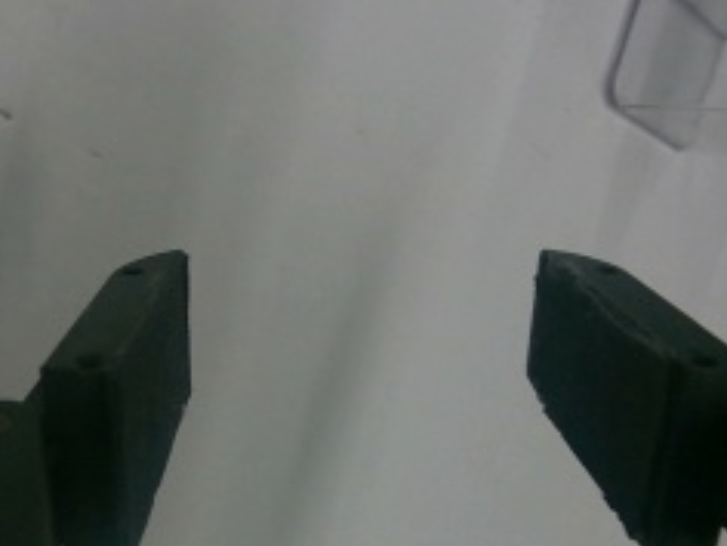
Input: Using depth, how far is the spot at x=13, y=291 from the spot at x=81, y=35? Give it in cm. Roughly is fine.
Output: 5
Input: Range to the spot at x=685, y=300? Give it in cm. Roughly is fine.
Output: 28
Input: Depth reading at the spot at x=13, y=291? Give it in cm. Roughly is fine.
Output: 13
Input: Not the pixel distance, the real one: how far is the spot at x=685, y=300 from the spot at x=457, y=161? Give it in cm. Roughly is fine.
Output: 14
Input: I want to know how far the spot at x=457, y=282 is from the camera. Give it in cm. Roughly is fine.
Output: 20
Input: Give the range difference of the spot at x=457, y=161 relative to the spot at x=81, y=35. Give it in cm. Roughly is fine.
Output: 7
